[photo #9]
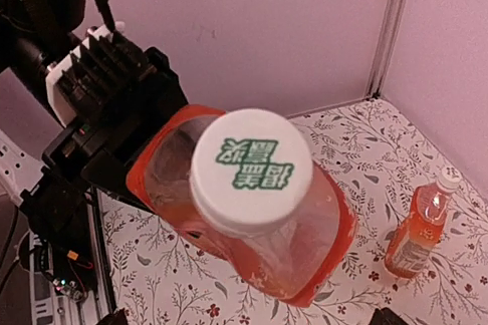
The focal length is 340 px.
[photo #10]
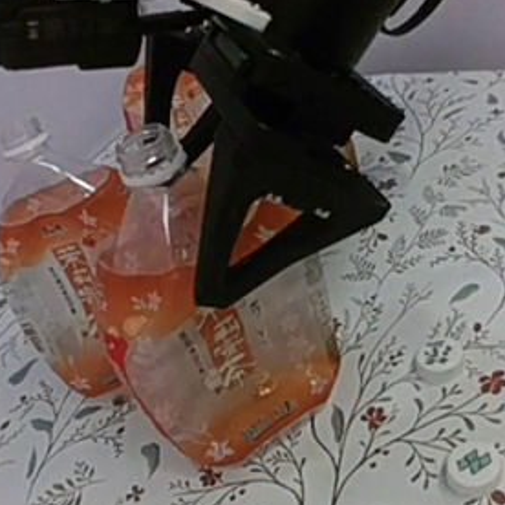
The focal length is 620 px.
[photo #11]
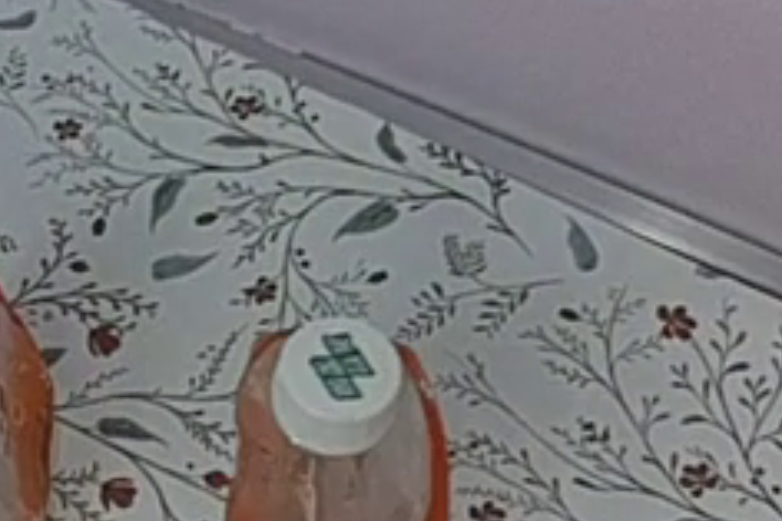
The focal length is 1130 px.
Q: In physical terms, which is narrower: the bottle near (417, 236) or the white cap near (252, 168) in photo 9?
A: the white cap
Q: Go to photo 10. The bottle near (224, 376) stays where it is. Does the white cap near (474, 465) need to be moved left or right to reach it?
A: left
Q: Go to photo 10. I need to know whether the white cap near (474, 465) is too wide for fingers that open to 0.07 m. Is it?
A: no
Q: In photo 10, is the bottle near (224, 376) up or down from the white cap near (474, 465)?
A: up
